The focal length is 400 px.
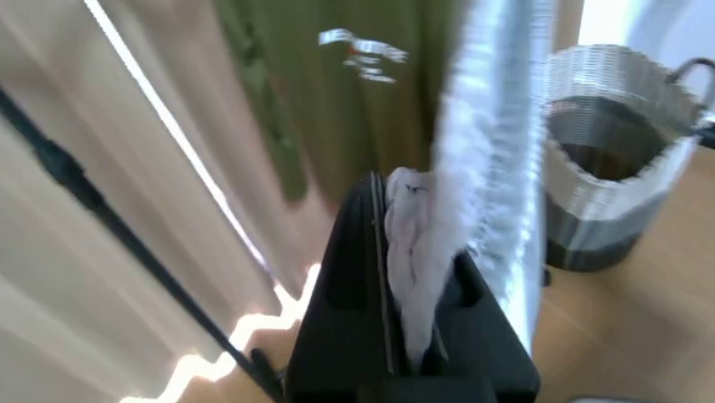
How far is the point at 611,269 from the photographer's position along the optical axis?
42.10 inches

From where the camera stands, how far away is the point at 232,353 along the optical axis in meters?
0.786

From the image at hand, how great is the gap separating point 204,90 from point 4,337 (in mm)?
641

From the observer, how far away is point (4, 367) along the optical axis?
2.667 feet

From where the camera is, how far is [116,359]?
951 mm

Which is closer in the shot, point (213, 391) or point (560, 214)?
point (560, 214)

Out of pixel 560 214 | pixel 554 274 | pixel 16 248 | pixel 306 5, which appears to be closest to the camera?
pixel 306 5

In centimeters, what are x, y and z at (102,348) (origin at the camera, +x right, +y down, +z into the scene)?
(-58.8, 33.9, 91.1)

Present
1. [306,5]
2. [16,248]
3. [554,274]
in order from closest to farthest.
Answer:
1. [306,5]
2. [16,248]
3. [554,274]

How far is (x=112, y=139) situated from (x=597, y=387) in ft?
3.702

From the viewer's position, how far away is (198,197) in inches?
33.46

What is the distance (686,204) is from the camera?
115.9 cm

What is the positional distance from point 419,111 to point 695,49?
119.2cm

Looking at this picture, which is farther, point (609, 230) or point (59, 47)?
point (609, 230)

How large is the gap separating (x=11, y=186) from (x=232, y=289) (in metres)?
0.536

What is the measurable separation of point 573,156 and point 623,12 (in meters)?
0.511

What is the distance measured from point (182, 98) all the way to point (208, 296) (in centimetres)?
53.1

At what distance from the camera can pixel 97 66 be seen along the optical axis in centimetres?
64.2

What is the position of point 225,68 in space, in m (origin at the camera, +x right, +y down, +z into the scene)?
(-0.252, -0.254, 0.763)

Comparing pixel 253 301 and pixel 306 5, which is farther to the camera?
pixel 253 301

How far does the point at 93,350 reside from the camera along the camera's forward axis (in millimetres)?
904

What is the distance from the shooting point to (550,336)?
3.228ft

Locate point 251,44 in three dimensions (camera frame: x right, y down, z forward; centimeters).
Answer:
(-17.1, -25.1, 64.2)
